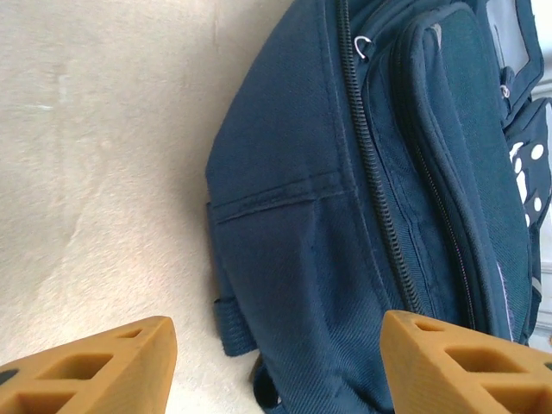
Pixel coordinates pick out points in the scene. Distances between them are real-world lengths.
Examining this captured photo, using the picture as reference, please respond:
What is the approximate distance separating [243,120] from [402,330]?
0.091 metres

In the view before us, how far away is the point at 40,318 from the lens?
109mm

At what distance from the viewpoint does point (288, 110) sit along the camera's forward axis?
121 millimetres

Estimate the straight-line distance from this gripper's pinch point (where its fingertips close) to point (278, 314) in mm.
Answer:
28

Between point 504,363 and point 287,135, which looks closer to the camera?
point 504,363

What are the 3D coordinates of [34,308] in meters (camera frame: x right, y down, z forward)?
(-0.077, 0.033, 0.108)

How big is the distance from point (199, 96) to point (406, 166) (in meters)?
0.096

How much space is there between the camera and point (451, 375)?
6.0 cm

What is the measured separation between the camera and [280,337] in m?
0.121

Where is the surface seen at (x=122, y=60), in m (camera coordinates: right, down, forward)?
(-0.058, -0.056, 0.129)

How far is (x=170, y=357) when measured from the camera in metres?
0.091

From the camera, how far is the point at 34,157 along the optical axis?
109mm

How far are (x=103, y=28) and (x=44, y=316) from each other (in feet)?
0.340

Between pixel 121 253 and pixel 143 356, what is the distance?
62 millimetres

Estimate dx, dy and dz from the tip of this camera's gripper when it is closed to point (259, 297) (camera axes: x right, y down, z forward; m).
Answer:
(-0.007, -0.001, 0.032)

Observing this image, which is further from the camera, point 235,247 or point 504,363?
point 235,247

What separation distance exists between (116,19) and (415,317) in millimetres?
145

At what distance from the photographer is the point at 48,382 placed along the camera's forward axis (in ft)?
0.198

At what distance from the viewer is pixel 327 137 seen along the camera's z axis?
0.372 ft

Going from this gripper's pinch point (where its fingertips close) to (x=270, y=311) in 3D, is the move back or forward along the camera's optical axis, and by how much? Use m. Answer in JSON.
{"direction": "forward", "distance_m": 0.029}

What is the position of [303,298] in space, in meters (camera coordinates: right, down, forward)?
(0.010, 0.031, 0.115)

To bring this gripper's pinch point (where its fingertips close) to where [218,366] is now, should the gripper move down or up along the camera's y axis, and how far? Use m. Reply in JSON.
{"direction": "down", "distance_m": 0.040}

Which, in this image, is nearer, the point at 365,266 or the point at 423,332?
the point at 423,332

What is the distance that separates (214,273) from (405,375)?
9.7 centimetres

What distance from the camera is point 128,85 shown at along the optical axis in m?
0.130
